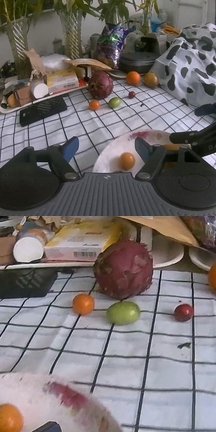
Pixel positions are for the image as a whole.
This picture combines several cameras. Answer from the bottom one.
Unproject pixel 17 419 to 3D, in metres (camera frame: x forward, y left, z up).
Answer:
(0.208, 0.076, -0.074)

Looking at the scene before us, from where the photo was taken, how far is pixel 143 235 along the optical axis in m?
0.456

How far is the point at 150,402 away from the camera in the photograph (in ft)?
0.765

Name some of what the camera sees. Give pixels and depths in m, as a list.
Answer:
- purple-red round fruit (124, 273): 0.326 m
- small orange fruit (6, 419): 0.203 m
- small red fruit (183, 312): 0.311 m
- green fruit (123, 312): 0.312 m

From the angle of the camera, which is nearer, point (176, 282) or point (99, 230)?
point (176, 282)

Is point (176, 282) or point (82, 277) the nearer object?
point (176, 282)

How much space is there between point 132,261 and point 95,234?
171mm

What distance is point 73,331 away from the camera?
1.063ft

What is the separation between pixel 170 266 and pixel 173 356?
0.196 m

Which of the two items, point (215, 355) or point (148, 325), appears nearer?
point (215, 355)

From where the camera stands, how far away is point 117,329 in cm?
31.9

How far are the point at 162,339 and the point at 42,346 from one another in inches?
5.27

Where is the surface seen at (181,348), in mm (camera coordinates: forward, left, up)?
(283, -77, -25)

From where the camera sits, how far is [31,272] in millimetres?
435

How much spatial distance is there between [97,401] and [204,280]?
0.266m

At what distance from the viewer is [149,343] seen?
0.293 meters

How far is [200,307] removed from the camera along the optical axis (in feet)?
1.102

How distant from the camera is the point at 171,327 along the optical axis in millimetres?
311
